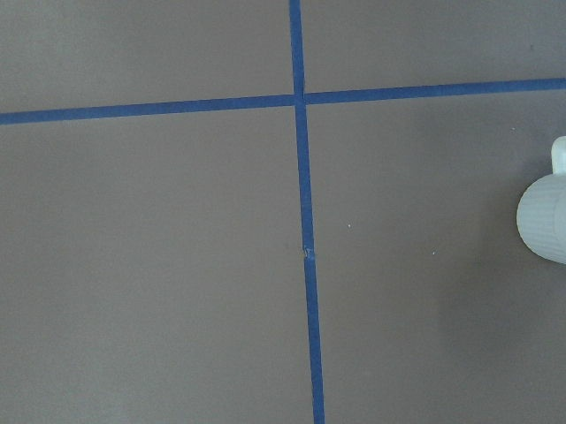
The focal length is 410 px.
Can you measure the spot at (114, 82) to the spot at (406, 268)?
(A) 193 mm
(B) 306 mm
B

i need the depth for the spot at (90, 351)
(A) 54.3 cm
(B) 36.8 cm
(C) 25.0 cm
B

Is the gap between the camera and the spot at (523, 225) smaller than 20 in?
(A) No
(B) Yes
B

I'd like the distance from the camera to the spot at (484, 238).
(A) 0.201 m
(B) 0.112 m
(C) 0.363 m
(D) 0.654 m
C

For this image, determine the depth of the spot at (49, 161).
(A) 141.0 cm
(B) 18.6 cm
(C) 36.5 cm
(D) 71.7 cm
C

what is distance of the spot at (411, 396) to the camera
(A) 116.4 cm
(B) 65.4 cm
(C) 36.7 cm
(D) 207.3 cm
C

